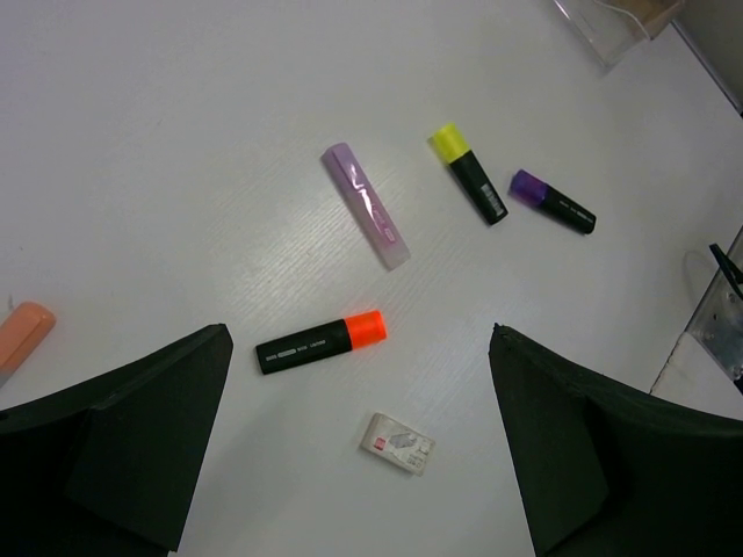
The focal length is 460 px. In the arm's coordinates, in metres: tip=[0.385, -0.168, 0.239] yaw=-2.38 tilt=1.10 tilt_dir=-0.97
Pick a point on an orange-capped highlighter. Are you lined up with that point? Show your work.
Orange-capped highlighter: pixel (352, 333)
Going straight down, the gripper lands at: (283, 358)
Gap right in the picture: about 0.055 m
Gap up in the picture: about 0.020 m
Picture right, in the arm's axes = (cos(yaw), sin(yaw)) = (cos(-2.38), sin(-2.38)) = (-0.724, -0.690)
Picture up, in the arm's axes = (-sin(yaw), cos(yaw)) = (0.690, -0.724)
Move = gap right * picture right + gap up * picture up = 0.055 * (-0.724, -0.690) + 0.020 * (0.690, -0.724) = (-0.026, -0.052) m
New position = tip + move = (0.385, -0.168) + (-0.026, -0.052) = (0.359, -0.220) m
Length of the move = sqrt((-0.026)^2 + (-0.052)^2) = 0.058 m
Lined up (within 0.02 m)? 0.058 >= 0.02, so no
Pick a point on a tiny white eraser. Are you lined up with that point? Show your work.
Tiny white eraser: pixel (390, 440)
Going straight down, the gripper lands at: (283, 358)
Gap right in the picture: about 0.089 m
Gap up in the picture: about -0.066 m
Picture right, in the arm's axes = (cos(yaw), sin(yaw)) = (cos(-2.38), sin(-2.38)) = (-0.724, -0.690)
Picture up, in the arm's axes = (-sin(yaw), cos(yaw)) = (0.690, -0.724)
Move = gap right * picture right + gap up * picture up = 0.089 * (-0.724, -0.690) + (-0.066) * (0.690, -0.724) = (-0.110, -0.014) m
New position = tip + move = (0.385, -0.168) + (-0.110, -0.014) = (0.275, -0.182) m
Length of the move = sqrt((-0.110)^2 + (-0.014)^2) = 0.111 m
Lined up (within 0.02 m)? 0.111 >= 0.02, so no
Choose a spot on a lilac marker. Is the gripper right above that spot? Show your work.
Lilac marker: pixel (339, 159)
Going straight down, the gripper lands at: (283, 358)
Gap right in the picture: about 0.043 m
Gap up in the picture: about 0.168 m
Picture right, in the arm's axes = (cos(yaw), sin(yaw)) = (cos(-2.38), sin(-2.38)) = (-0.724, -0.690)
Picture up, in the arm's axes = (-sin(yaw), cos(yaw)) = (0.690, -0.724)
Move = gap right * picture right + gap up * picture up = 0.043 * (-0.724, -0.690) + 0.168 * (0.690, -0.724) = (0.085, -0.151) m
New position = tip + move = (0.385, -0.168) + (0.085, -0.151) = (0.470, -0.319) m
Length of the move = sqrt(0.085^2 + (-0.151)^2) = 0.173 m
Lined up (within 0.02 m)? 0.173 >= 0.02, so no
